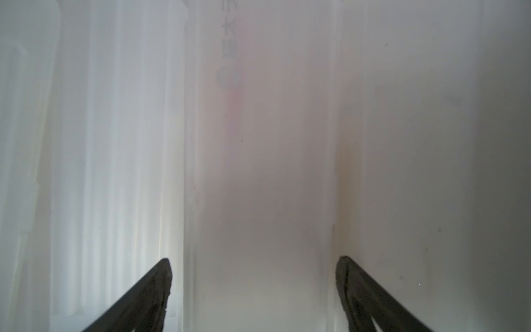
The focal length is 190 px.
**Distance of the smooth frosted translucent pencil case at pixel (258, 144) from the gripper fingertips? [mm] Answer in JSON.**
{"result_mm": 61}

